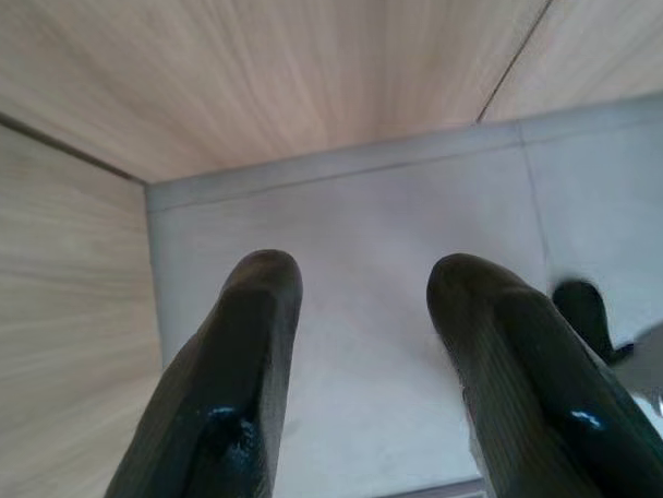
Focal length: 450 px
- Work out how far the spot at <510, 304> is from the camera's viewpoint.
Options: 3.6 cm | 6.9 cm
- 6.9 cm
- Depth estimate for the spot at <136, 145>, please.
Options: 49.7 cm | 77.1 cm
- 49.7 cm
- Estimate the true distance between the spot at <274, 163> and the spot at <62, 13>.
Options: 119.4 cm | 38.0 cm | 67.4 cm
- 38.0 cm
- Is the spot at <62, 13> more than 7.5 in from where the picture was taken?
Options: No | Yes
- Yes
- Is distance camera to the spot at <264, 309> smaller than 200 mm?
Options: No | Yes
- Yes
